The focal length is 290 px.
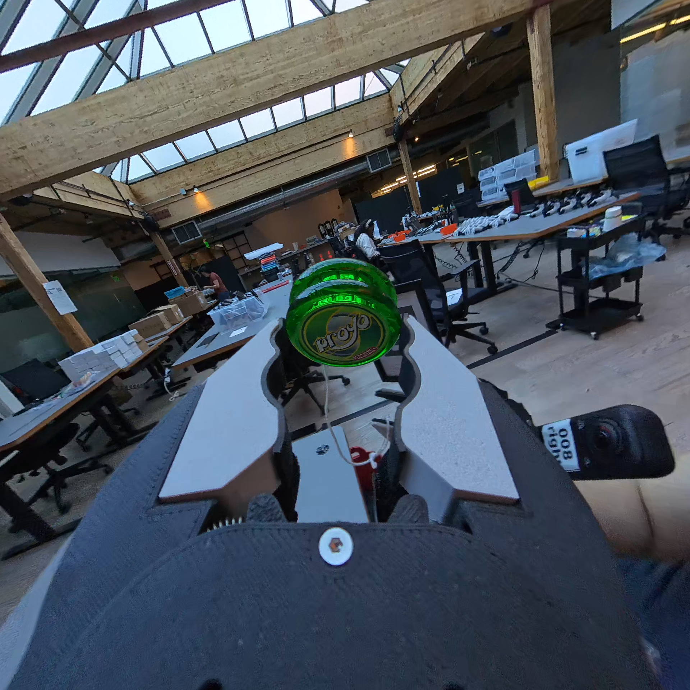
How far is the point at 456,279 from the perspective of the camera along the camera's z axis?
167.28 inches

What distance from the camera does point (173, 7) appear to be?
3.148 metres

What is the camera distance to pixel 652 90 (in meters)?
4.099

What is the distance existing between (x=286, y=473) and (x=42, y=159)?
519.9 cm

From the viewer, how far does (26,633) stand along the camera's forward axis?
534mm

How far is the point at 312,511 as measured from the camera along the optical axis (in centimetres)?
57.0

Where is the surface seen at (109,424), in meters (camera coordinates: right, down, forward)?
(-2.320, 0.779, 2.847)

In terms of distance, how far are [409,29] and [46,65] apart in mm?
5170

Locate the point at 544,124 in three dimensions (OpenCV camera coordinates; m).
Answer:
(2.962, -3.266, 4.296)

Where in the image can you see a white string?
(331,427)

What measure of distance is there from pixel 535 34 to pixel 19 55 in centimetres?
618.7

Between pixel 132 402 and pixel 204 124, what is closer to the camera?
pixel 204 124

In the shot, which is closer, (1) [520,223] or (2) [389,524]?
(2) [389,524]

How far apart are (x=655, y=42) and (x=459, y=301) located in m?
5.337

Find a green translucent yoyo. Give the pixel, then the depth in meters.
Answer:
(343,313), 0.129 meters

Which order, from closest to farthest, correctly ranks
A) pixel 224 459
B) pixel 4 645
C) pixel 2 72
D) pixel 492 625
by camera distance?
pixel 492 625
pixel 224 459
pixel 4 645
pixel 2 72

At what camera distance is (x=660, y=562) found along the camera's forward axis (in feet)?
1.199

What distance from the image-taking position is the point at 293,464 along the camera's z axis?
67.3 centimetres

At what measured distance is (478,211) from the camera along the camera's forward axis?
15.668 ft

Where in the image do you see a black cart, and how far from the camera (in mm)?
[597, 284], 1772 mm
